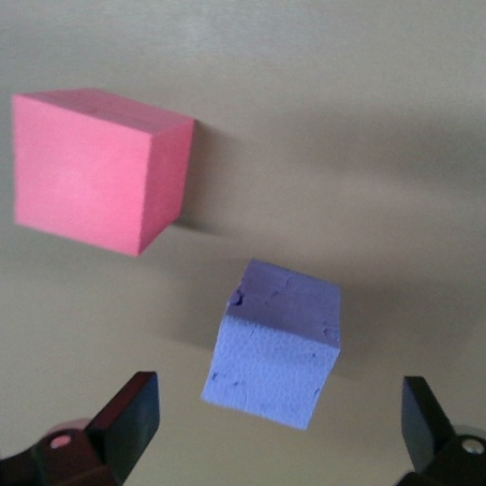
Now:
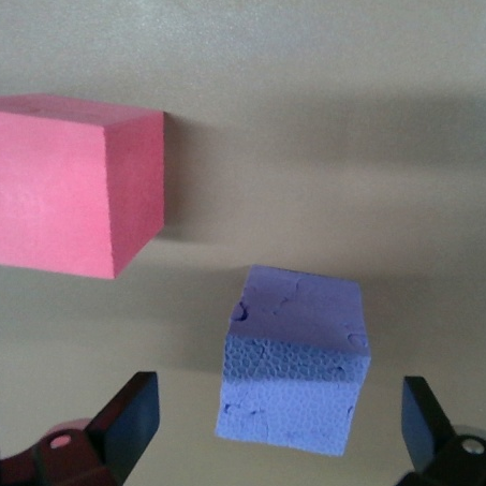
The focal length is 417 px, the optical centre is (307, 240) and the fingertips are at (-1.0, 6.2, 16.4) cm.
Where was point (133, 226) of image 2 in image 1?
[158, 214]
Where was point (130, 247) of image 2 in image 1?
[153, 231]
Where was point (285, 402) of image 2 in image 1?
[264, 378]
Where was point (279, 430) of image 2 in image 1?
[255, 401]
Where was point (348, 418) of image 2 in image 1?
[314, 398]
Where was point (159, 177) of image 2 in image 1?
[182, 174]
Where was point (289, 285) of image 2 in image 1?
[280, 281]
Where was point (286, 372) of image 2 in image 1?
[269, 352]
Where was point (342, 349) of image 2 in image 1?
[318, 340]
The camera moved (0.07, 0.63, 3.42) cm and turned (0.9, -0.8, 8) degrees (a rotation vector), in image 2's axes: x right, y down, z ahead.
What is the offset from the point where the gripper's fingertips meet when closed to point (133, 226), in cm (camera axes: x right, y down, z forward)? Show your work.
In image 1: (158, 214)
Lens distortion: small
Corrected for the turn = (158, 214) rotated by (-0.9, 0.8, -8) degrees = (163, 241)
Shift in x = 163 − 133 = 30 px
Pixels from centre = 163 − 307 = -144 px
Depth = (focal length × move right − pixels from centre × move ahead) / shift = (417 × 0.07 − (-144) × 3.42) / 30 = (29.19 − (-492.48)) / 30 = 521.67 / 30 = 17.4 cm
Right of the camera = (x − centre x) × depth / focal length = (133 − 307) × 17.4 / 417 = -7.3 cm
Down from the camera = (y − centre y) × depth / focal length = (226 − 240) × 17.4 / 417 = -0.6 cm
From the fingertips = (right, down, depth) − fingertips = (-7.3, -0.6, 17.4) − (-1.0, 6.2, 16.4) = (-6.3, -6.8, 1.0) cm
Would the fingertips close on that exact spot? no
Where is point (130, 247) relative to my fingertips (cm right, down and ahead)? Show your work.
In image 1: (153, 231)
Lens distortion: small
Corrected for the turn = (153, 231) rotated by (-0.9, 0.8, -8) degrees = (160, 259)
Shift in x = 160 − 130 = 30 px
Pixels from centre = 160 − 307 = -147 px
Depth = (focal length × move right − pixels from centre × move ahead) / shift = (417 × 0.07 − (-147) × 3.42) / 30 = (29.19 − (-502.74)) / 30 = 531.93 / 30 = 17.7 cm
Right of the camera = (x − centre x) × depth / focal length = (130 − 307) × 17.7 / 417 = -7.5 cm
Down from the camera = (y − centre y) × depth / focal length = (247 − 240) × 17.7 / 417 = 0.3 cm
From the fingertips = (right, down, depth) − fingertips = (-7.5, 0.3, 17.7) − (-1.0, 6.2, 16.4) = (-6.5, -5.9, 1.3) cm
Would the fingertips close on that exact spot? no
